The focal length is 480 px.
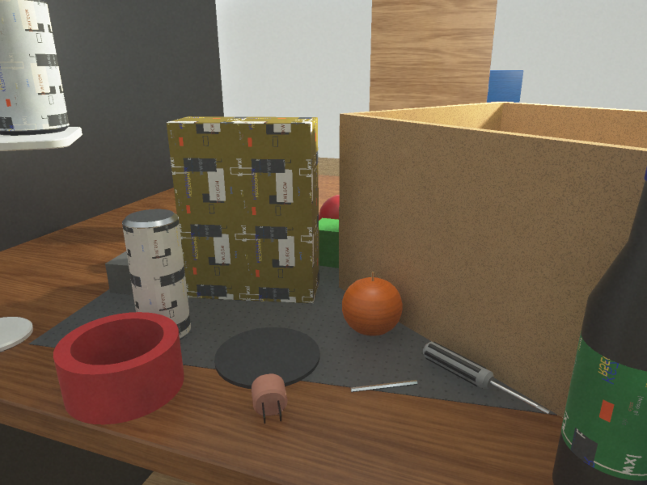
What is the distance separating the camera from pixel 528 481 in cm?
33.8

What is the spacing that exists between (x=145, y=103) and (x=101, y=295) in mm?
566

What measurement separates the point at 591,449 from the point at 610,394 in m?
0.04

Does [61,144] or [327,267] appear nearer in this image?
[61,144]

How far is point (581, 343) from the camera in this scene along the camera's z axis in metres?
0.30

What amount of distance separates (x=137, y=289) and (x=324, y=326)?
7.85 inches

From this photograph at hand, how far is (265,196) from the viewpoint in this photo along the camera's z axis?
1.800ft

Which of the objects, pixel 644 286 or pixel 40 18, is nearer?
pixel 644 286

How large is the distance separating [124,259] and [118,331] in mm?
184

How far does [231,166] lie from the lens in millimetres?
541

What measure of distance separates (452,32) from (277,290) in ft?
7.59

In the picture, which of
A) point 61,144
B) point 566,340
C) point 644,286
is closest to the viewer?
point 644,286

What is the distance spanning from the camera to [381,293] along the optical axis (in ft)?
1.62

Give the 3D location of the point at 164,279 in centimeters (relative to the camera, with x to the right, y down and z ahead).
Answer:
(-15.7, 3.6, 47.8)

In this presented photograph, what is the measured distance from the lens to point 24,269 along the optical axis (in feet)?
2.29

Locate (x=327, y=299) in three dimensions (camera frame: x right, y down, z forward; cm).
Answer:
(0.5, 7.1, 60.0)

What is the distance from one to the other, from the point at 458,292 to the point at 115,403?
0.32m

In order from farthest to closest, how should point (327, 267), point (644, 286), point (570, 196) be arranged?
point (327, 267), point (570, 196), point (644, 286)

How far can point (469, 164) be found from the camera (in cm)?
42.2

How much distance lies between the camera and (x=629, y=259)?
0.881 ft

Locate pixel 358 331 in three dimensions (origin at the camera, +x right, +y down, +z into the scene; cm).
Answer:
(3.7, 9.2, 50.5)

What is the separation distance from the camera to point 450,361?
449mm
